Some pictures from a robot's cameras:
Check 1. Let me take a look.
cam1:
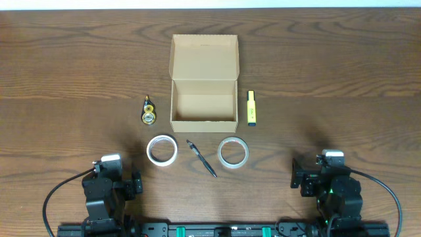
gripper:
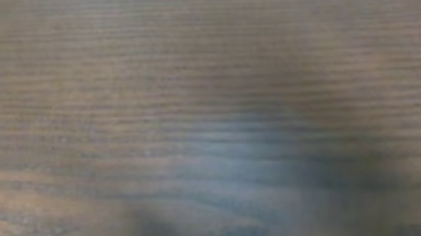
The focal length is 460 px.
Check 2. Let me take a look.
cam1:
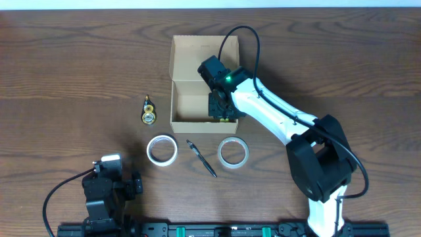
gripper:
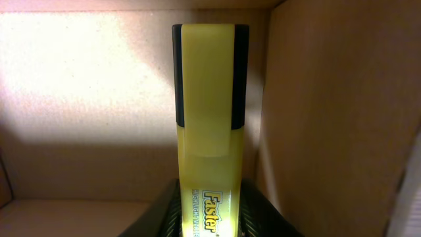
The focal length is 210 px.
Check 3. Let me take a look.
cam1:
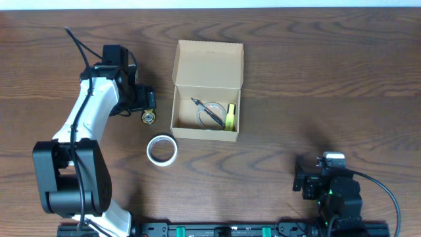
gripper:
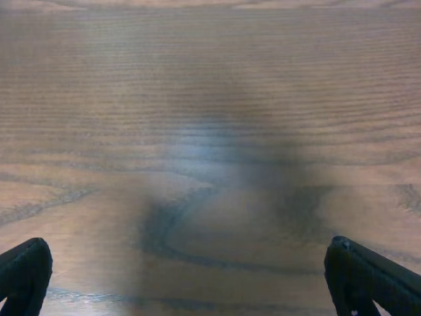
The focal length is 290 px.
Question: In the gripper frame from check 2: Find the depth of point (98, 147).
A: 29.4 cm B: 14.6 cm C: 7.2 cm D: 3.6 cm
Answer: B

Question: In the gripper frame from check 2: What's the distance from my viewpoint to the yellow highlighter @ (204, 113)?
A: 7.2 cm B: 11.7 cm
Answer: A

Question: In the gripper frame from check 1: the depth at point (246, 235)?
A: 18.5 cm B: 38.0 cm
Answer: A

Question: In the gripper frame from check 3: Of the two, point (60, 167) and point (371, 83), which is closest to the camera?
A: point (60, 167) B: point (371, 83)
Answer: A

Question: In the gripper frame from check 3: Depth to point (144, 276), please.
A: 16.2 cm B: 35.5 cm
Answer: A

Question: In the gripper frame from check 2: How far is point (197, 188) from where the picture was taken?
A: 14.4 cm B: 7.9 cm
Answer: B

